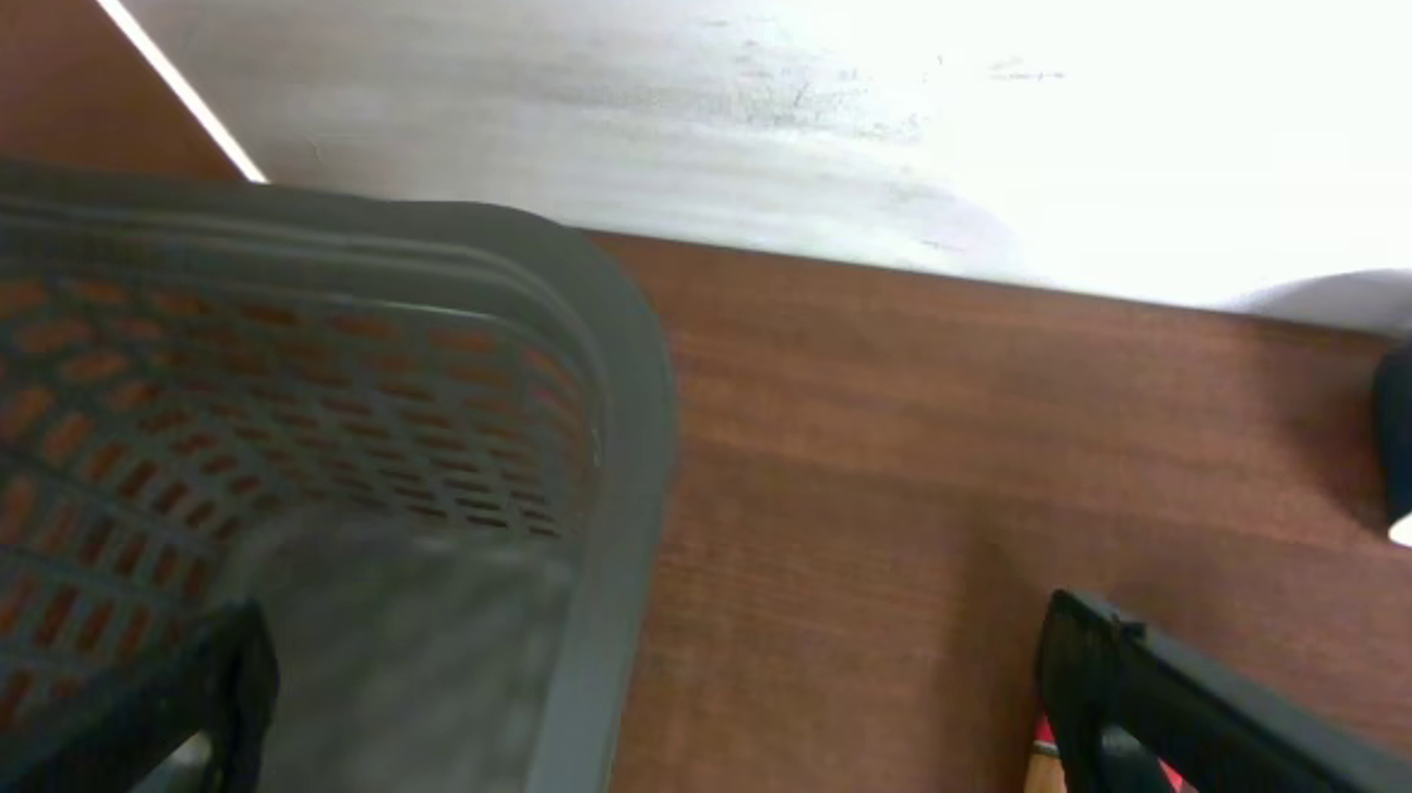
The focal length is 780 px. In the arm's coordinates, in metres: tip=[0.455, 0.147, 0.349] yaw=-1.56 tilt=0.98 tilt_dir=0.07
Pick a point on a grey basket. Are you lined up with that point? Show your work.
Grey basket: pixel (300, 398)
Spot straight below the gripper: (713, 765)
Error right in the image ≈ -0.167 m
Error up in the image ≈ 0.130 m
Image right, in the arm's axes = (cos(yaw), sin(yaw)) = (cos(-1.56), sin(-1.56)) = (0.011, -1.000)
Image up, in the arm's axes = (-sin(yaw), cos(yaw)) = (1.000, 0.011)
Move = error right × image right + error up × image up = -0.167 × (0.011, -1.000) + 0.130 × (1.000, 0.011) = (0.128, 0.168) m
New position = tip + move = (0.455, 0.147) + (0.128, 0.168) = (0.583, 0.315) m
Length of the move = √(0.128² + 0.168²) = 0.211 m
Lined up (within 0.02 m)? 0.211 ≥ 0.02, so no
